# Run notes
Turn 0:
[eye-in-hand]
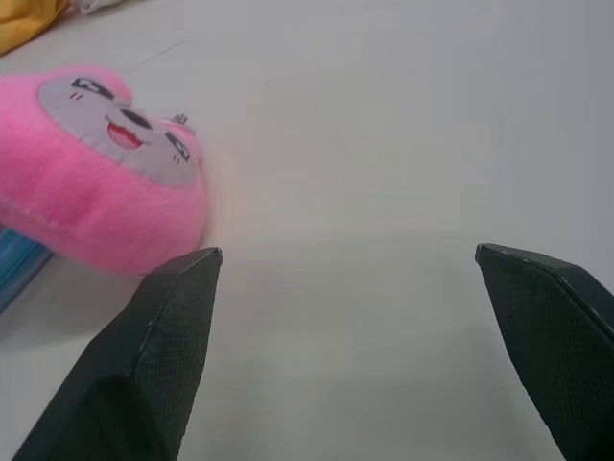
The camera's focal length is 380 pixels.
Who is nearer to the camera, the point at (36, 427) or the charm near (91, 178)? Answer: point at (36, 427)
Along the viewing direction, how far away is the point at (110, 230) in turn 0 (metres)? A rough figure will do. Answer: 0.13
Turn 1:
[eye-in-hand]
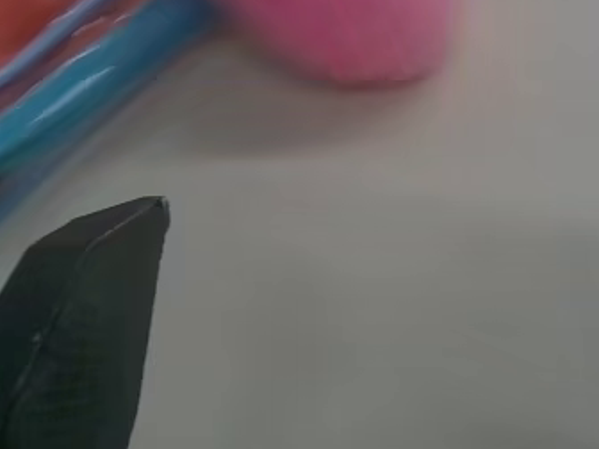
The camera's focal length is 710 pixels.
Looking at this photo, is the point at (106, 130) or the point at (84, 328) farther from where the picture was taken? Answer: point at (106, 130)
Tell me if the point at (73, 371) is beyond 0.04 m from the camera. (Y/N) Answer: Y.
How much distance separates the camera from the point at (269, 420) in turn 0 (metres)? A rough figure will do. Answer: 0.10
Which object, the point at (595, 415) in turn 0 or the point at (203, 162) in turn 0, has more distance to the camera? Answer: point at (203, 162) in turn 0
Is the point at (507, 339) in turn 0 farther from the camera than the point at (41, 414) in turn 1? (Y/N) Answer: Y.
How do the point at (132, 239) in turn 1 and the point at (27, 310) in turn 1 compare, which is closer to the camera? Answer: point at (27, 310) in turn 1
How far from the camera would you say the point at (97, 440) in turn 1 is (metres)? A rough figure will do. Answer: 0.07
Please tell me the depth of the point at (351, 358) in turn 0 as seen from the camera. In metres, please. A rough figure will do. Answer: 0.11
